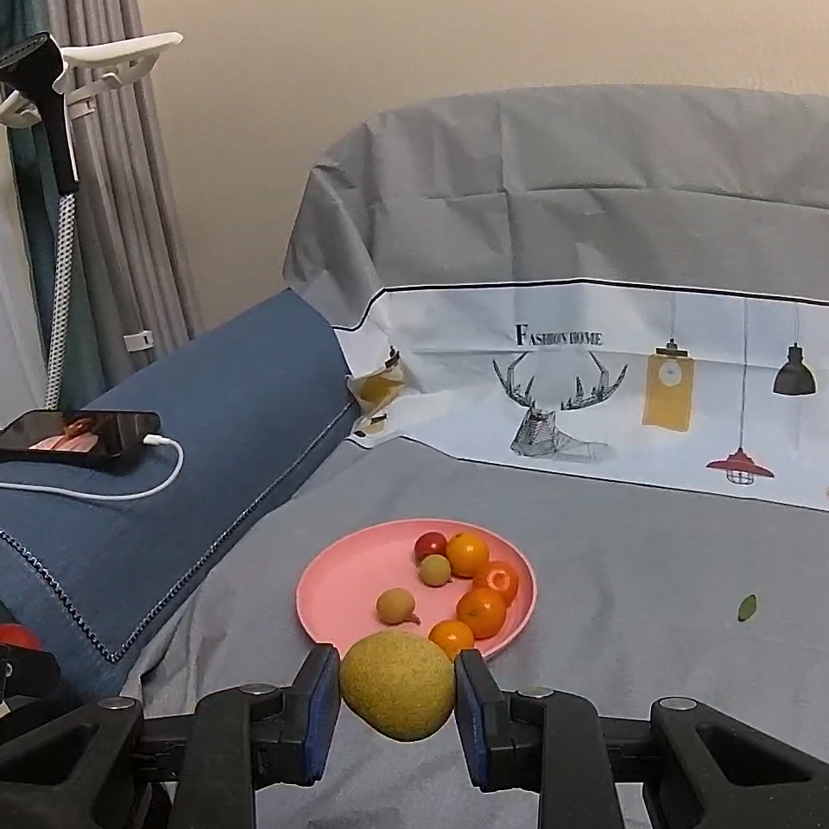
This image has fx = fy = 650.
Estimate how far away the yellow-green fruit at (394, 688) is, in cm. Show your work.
Actual size ≈ 2.2 cm
Edge pixels: (370, 724), (429, 641)
Apparent size = sqrt((429 - 370)^2 + (724 - 641)^2) = 102 px
Depth = focal length * actual size / apparent size = 650 * 2.2 / 102 = 14.0 cm
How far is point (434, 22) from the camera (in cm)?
79.4
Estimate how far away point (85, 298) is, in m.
0.955
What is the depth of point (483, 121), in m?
0.749
